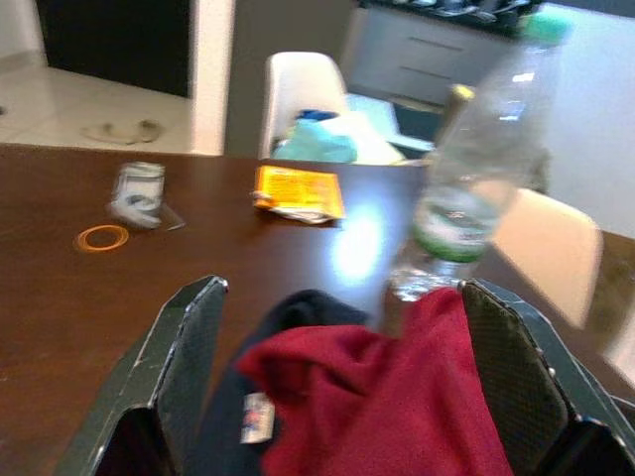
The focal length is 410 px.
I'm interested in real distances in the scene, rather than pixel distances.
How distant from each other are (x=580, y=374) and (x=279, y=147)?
1.10m

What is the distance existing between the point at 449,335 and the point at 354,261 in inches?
10.23

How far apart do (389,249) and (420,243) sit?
0.12 m

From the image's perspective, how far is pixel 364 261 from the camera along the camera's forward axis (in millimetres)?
506

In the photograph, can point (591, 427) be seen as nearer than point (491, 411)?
Yes

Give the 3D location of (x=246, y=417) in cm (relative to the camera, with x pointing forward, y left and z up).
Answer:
(27.6, 5.0, -12.1)

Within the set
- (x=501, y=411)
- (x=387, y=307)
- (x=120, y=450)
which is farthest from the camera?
(x=387, y=307)

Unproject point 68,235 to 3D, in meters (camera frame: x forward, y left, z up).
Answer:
(0.442, 0.273, 0.004)

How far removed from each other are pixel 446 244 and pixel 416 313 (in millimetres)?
149

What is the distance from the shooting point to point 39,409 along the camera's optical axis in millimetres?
294

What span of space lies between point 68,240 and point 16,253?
4.7 cm

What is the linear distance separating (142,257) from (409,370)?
0.33m

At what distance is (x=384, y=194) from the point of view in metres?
0.66

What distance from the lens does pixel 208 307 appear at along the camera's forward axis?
9.8 cm

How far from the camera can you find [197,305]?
0.09 meters

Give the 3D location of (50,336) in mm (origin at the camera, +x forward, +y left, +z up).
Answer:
(342, 226, -82)

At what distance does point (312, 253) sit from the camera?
499 mm

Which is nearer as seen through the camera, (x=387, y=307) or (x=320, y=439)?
(x=320, y=439)

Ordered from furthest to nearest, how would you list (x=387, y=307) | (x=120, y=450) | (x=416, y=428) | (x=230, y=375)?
(x=387, y=307), (x=230, y=375), (x=416, y=428), (x=120, y=450)

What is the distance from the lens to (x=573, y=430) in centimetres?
6.6

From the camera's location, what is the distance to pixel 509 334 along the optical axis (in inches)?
3.44

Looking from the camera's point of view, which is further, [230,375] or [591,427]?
[230,375]

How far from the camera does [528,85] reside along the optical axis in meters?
0.32
